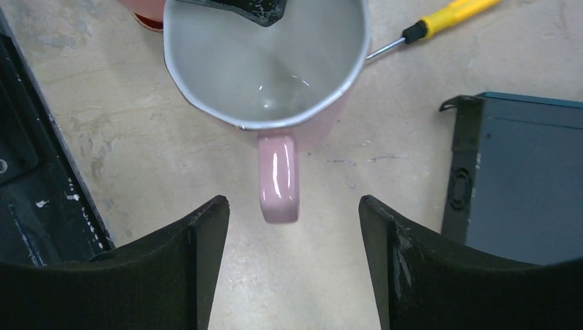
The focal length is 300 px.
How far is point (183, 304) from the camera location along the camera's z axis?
0.296 feet

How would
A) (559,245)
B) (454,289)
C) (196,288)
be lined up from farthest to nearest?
(559,245)
(196,288)
(454,289)

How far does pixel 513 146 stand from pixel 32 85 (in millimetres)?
429

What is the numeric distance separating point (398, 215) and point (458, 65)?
223mm

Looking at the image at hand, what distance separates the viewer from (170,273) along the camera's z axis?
81 millimetres

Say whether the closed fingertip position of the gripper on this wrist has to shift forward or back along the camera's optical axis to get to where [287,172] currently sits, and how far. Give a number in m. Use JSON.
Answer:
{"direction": "back", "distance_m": 0.032}

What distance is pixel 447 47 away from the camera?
0.269m

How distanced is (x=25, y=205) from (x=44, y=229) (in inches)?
1.17

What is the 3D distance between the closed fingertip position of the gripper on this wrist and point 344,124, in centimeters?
14.5

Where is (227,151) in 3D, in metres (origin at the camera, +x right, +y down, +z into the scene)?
(-0.065, -0.017, 0.280)

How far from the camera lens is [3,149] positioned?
0.276 metres

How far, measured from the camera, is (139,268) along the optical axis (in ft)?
0.215

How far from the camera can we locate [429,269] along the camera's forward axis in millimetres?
72

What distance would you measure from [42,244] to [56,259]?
0.063 feet

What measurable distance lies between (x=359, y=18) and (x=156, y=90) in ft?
0.723

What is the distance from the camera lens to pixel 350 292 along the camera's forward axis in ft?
0.925

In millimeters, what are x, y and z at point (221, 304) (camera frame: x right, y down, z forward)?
(-73, 129, 286)

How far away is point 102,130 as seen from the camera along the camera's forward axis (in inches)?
11.14

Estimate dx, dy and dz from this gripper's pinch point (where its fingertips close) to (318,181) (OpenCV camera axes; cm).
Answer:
(2.2, -0.4, 12.9)

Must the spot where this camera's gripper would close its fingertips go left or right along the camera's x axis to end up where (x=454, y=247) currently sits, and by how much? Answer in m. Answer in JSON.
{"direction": "right", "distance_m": 0.045}

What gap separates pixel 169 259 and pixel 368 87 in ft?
0.784

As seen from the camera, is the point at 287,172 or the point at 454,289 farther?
the point at 287,172

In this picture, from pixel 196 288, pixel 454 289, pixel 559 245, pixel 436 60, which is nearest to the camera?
pixel 454 289

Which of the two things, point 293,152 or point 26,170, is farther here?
point 26,170

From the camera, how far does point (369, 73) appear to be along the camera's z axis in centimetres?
27.3

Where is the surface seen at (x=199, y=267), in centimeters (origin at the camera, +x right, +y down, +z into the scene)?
(-3.4, 3.4, 10.4)
